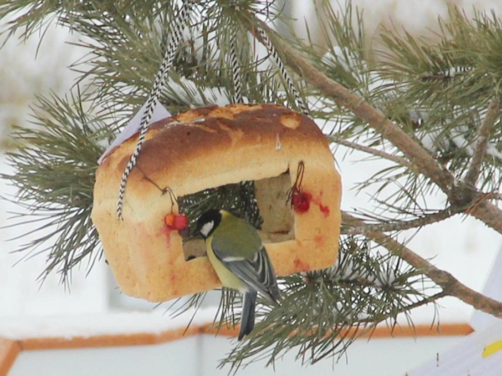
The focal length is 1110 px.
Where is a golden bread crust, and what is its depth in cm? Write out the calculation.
Location: (204, 168)
Edges: (98, 228), (331, 156)
Span in the image = sqrt((331 - 98)**2 + (228 - 156)**2) = 244 px
True span ~ 23.5 cm
Distance from the camera = focal length * true span / span in the image = 1110 * 23.5 / 244 = 106.9 cm
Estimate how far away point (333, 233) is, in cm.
113.6
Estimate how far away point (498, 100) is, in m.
1.141
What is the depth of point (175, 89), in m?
1.240
